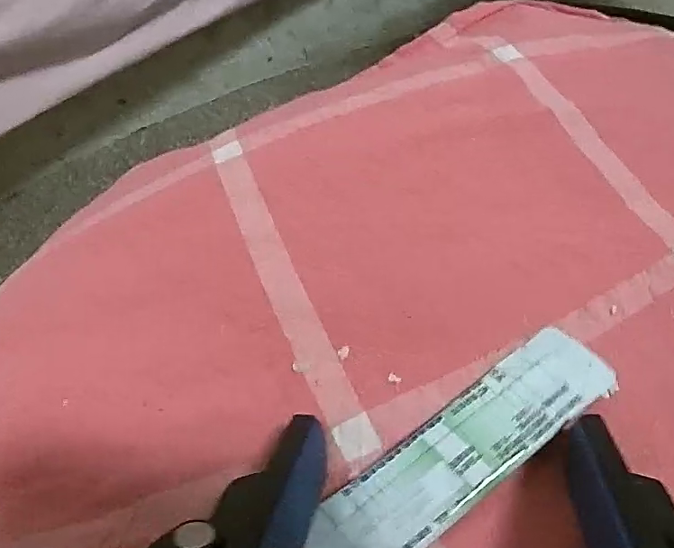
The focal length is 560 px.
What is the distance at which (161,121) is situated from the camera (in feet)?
3.23

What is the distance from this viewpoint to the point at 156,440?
100 millimetres

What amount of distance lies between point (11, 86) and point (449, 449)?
88.6cm

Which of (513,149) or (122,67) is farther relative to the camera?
(122,67)

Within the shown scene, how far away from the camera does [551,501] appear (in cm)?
9.3

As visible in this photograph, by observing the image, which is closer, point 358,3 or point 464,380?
point 464,380

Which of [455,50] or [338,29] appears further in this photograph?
[338,29]

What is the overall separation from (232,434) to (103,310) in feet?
0.15

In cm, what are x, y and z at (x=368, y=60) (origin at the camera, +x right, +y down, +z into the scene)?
(5.1, -41.3, 101.9)

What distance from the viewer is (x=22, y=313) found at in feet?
0.40

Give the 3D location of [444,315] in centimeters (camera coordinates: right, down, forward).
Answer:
(2.1, 0.8, 10.9)

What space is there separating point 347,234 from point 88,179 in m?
0.94

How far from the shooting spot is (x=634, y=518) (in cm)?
7.0

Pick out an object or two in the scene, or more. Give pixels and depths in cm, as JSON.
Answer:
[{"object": "flat green-and-white sachet", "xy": [466, 464], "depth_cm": 9.8}]

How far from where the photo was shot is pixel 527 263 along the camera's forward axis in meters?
0.11

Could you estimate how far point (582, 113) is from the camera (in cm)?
14.0

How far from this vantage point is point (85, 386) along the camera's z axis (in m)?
0.11

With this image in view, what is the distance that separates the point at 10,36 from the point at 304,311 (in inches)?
32.11
